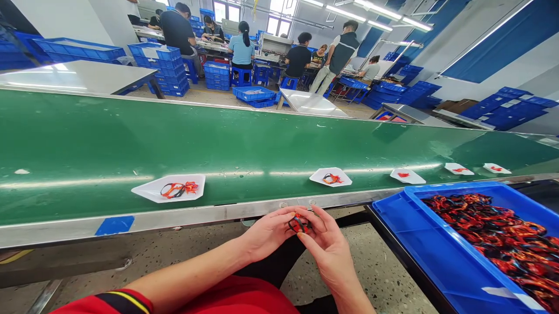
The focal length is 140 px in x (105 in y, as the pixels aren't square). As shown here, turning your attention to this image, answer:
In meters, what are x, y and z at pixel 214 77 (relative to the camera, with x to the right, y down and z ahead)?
(-1.110, -1.789, 2.271)

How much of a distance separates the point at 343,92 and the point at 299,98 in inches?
59.82

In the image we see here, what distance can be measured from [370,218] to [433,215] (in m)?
0.160

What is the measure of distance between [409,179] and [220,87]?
2.965 metres

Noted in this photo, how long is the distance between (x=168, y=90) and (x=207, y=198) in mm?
2566

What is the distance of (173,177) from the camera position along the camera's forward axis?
0.307m

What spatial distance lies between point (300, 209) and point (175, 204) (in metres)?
0.275

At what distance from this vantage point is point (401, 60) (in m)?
4.760

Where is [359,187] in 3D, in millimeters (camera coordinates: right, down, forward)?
(257, 133, 459)

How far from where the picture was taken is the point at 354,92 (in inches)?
153.98

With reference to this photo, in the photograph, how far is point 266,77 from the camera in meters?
3.281

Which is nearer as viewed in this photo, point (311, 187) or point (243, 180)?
point (243, 180)

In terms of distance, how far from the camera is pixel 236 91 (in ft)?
7.116

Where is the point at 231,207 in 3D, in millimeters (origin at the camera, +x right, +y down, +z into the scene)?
(-110, 151, 302)

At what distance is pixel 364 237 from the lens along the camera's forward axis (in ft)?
3.445

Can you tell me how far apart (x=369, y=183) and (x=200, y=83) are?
3.376m

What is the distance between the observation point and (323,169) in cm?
43.8

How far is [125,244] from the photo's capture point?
752mm

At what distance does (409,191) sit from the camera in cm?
33.1
